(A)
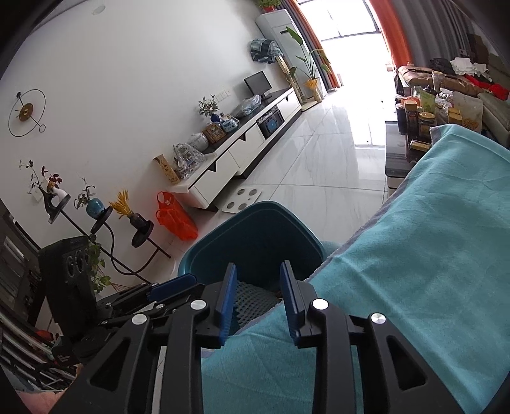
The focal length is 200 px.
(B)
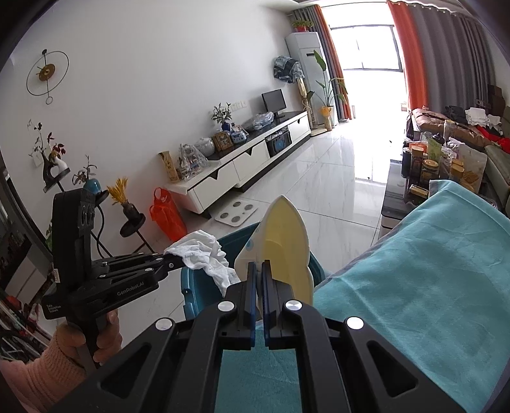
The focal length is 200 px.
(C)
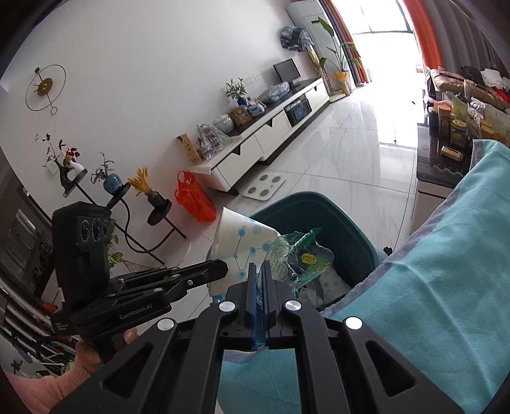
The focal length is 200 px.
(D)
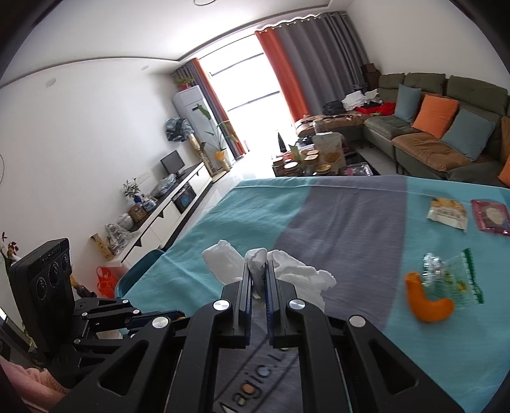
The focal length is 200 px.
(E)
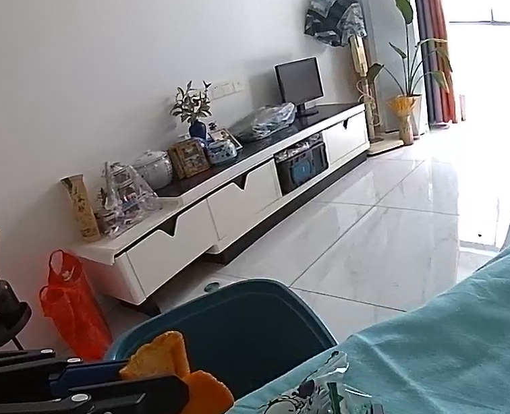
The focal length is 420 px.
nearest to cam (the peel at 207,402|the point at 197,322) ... the peel at 207,402
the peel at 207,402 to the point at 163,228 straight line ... 154.1cm
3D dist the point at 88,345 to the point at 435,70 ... 316.1cm
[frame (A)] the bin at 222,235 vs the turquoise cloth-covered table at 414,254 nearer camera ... the turquoise cloth-covered table
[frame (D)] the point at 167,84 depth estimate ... 273.7cm
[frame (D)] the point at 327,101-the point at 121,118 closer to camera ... the point at 121,118
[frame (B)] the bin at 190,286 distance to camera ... 28.1cm
